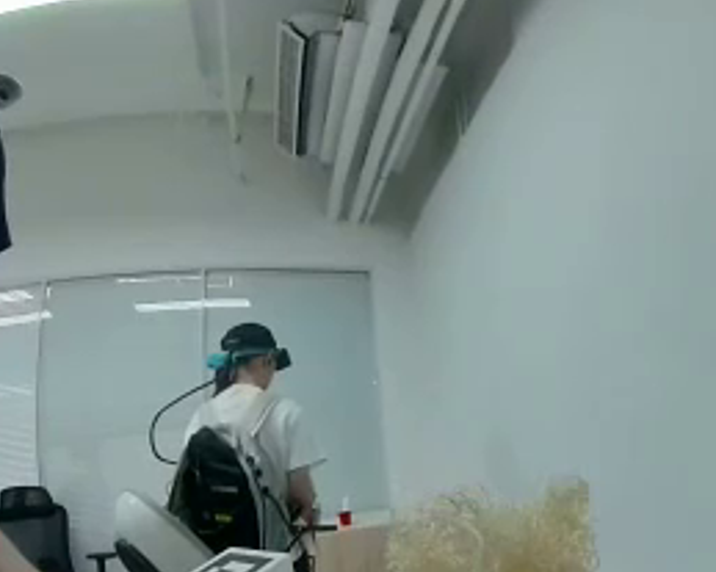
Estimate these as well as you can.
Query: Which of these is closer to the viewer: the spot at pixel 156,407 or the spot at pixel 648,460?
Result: The spot at pixel 648,460.
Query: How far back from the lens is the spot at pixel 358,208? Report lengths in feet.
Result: 10.3ft.
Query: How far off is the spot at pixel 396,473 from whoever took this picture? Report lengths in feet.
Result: 8.7ft.
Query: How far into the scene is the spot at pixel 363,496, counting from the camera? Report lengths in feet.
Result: 8.6ft.
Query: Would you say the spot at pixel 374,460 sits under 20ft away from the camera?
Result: Yes.
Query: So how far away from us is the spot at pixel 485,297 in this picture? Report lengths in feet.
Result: 5.8ft.
